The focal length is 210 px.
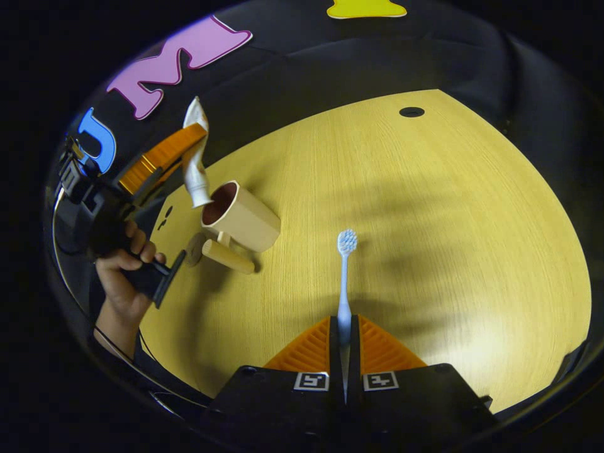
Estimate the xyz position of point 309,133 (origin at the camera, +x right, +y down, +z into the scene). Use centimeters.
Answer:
(0.8, -25.3, 44.0)

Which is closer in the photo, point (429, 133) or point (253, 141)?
point (429, 133)

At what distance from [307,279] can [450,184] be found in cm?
23.9

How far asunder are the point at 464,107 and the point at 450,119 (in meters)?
0.08

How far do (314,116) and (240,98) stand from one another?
0.21 m

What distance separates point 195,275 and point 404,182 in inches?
17.31

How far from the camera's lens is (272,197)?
1.213 feet

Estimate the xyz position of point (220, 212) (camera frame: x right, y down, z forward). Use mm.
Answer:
(-128, -25, 297)

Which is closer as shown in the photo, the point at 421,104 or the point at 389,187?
the point at 389,187

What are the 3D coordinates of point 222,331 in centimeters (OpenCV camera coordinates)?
(-14.3, 19.3, 27.8)

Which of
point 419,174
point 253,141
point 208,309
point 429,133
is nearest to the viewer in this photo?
point 419,174

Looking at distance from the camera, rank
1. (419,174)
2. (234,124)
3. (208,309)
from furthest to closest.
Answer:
(234,124)
(208,309)
(419,174)

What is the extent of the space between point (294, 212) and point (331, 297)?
0.16 m

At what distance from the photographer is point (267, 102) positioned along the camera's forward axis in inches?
16.02

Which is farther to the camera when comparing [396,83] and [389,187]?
[396,83]

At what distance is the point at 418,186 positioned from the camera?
0.763 feet

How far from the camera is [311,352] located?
3.33 inches

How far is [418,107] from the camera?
12.54 inches

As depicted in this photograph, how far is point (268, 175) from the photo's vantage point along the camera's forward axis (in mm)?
419

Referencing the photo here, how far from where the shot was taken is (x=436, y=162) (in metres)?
0.24

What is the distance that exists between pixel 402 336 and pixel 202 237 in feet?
1.46

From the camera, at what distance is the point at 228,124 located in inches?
18.14

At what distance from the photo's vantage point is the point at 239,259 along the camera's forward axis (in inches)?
9.96
